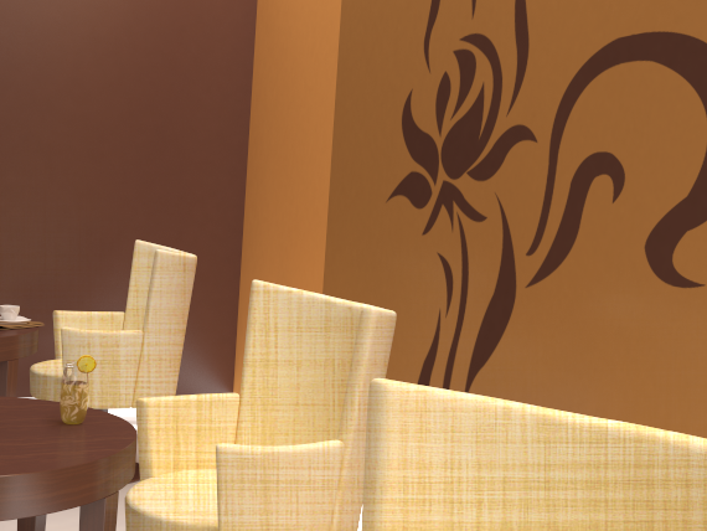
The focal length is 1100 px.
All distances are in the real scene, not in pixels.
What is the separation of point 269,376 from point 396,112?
51.8 inches

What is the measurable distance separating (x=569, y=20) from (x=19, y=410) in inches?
70.6

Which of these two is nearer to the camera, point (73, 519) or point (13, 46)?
point (73, 519)

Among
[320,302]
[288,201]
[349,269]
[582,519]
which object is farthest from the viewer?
[288,201]

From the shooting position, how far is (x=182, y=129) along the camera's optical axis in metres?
6.15

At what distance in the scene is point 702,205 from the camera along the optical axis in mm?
2403

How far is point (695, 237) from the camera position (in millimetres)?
2424

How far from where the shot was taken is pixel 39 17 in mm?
5830

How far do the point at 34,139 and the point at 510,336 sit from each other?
352 centimetres

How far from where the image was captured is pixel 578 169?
2901 mm

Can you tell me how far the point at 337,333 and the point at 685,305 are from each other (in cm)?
110

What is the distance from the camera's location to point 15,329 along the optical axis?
4.38 metres

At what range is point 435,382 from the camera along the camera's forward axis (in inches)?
146

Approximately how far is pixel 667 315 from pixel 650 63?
61cm

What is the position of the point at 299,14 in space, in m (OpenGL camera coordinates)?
(-0.27, 1.24, -5.43)

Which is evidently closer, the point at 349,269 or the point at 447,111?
the point at 447,111

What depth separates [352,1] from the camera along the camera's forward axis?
468 centimetres

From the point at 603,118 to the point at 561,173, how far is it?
0.24m

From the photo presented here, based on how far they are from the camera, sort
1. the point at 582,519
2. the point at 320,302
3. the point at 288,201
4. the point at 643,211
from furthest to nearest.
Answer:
the point at 288,201 > the point at 320,302 > the point at 643,211 > the point at 582,519

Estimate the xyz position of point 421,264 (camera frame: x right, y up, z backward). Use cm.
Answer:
(24, 0, -387)

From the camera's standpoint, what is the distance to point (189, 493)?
2.99m

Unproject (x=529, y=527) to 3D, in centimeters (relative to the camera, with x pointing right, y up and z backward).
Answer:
(26, -39, -164)

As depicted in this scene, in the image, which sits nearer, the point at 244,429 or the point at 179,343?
the point at 244,429
